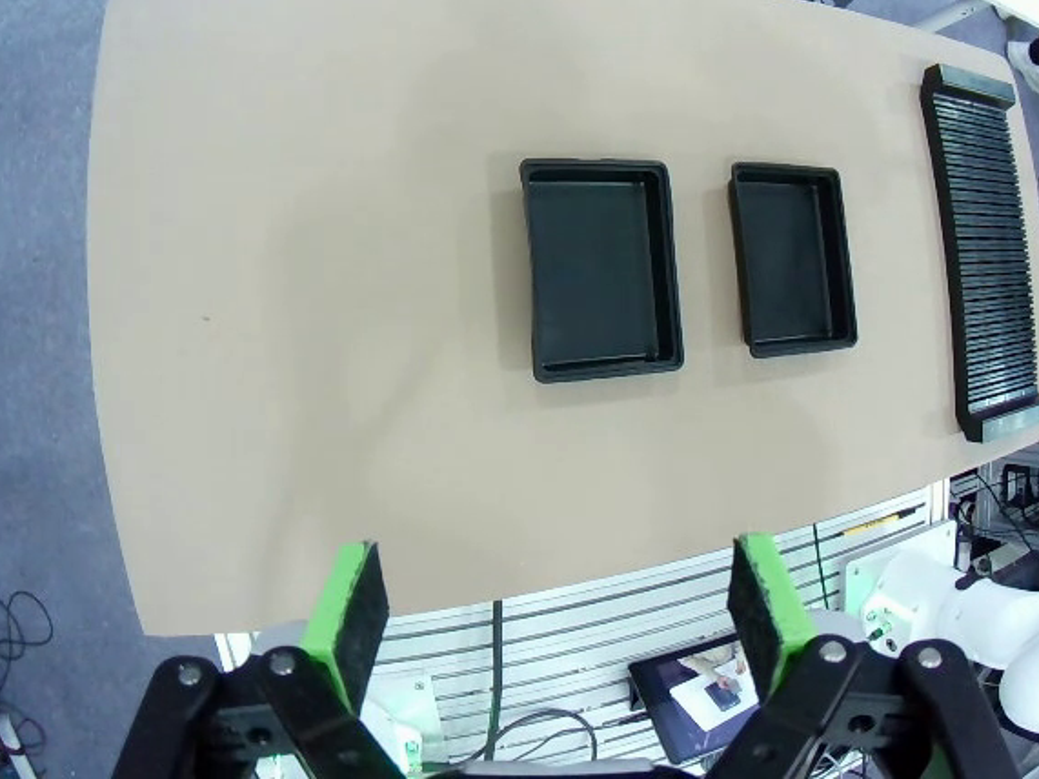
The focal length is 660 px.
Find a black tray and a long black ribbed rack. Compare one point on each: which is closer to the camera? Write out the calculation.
Black tray: at (606, 319), depth ≈ 59.1 cm
Long black ribbed rack: at (999, 401), depth ≈ 73.2 cm
Depths: 59.1 < 73.2
Answer: black tray
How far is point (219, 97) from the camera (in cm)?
48.6
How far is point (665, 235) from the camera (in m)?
0.582
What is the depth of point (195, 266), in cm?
48.6
